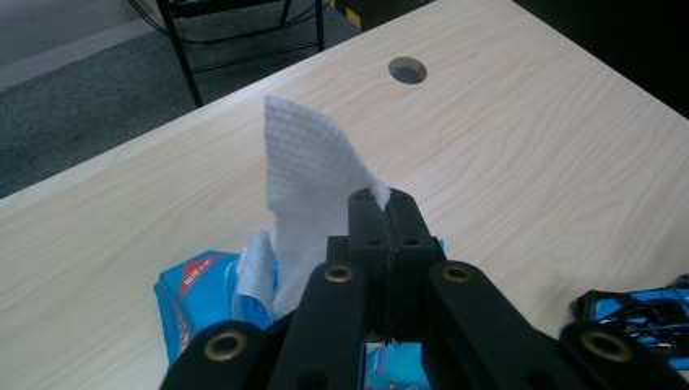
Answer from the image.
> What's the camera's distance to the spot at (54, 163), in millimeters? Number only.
1044
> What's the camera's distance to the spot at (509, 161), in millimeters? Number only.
389
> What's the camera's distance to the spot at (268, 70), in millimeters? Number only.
1299
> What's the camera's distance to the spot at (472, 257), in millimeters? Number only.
330
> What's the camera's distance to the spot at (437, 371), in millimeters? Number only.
71
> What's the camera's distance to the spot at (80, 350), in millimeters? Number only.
262
